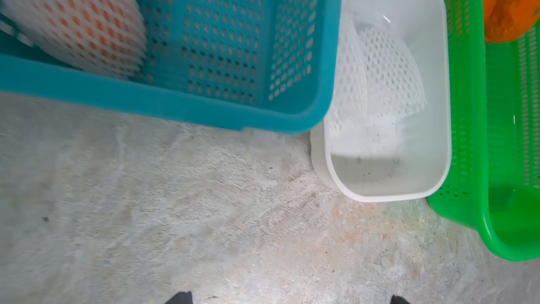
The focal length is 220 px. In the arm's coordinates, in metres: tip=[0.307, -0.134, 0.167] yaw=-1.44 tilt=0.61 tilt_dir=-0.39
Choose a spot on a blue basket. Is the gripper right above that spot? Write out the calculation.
Blue basket: at (198, 104)
Where the gripper would land: (247, 231)
Gap right in the image ≈ -0.042 m
Gap up in the image ≈ 0.092 m
Image right, in the arm's axes = (cos(yaw), sin(yaw)) = (cos(-1.44), sin(-1.44)) = (0.130, -0.991)
Image up, in the arm's axes = (-sin(yaw), cos(yaw)) = (0.991, 0.130)
Move = gap right × image right + gap up × image up = -0.042 × (0.130, -0.991) + 0.092 × (0.991, 0.130) = (0.086, 0.054) m
Goal = tip + move = (0.307, -0.134) + (0.086, 0.054) = (0.393, -0.080) m
Distance to move = √(0.086² + 0.054²) = 0.102 m
Lined up (within 0.02 m)? 0.102 ≥ 0.02, so no
